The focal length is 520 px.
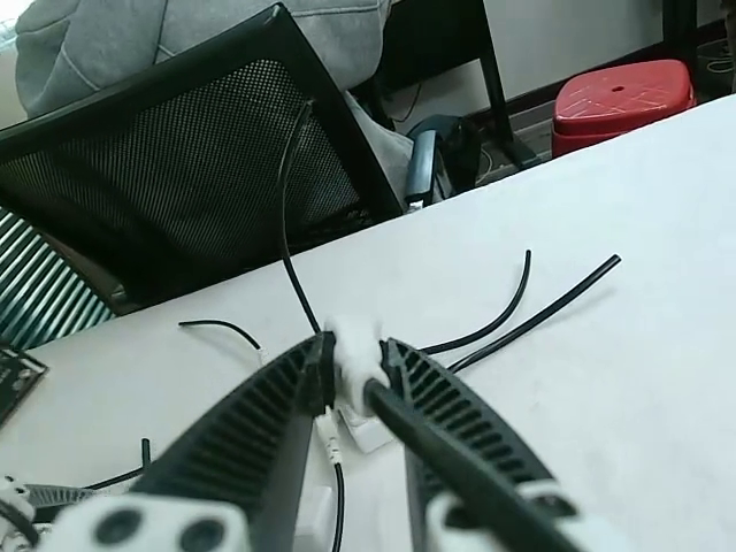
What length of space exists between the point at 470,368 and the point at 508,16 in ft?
4.815

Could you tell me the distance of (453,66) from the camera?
1471mm

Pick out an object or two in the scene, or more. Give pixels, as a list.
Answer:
- white plug (351, 331)

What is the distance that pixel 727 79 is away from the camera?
4.488 ft

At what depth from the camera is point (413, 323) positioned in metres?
0.350

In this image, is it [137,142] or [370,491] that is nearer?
[370,491]

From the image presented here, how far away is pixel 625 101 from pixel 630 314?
0.827 m

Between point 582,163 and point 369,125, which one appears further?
point 369,125

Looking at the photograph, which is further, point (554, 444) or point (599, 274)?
point (599, 274)

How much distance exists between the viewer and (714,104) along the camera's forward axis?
40.6cm

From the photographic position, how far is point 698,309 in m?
0.275

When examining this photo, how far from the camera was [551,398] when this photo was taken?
0.883ft

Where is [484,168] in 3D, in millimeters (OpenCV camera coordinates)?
(368, -303, 1568)

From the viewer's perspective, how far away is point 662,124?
1.349ft

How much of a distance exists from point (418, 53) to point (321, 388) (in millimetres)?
1473

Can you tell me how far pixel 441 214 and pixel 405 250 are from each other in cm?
4.7

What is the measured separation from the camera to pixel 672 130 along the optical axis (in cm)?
40.0

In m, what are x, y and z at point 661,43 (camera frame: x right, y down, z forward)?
(0.851, -0.643, 1.486)
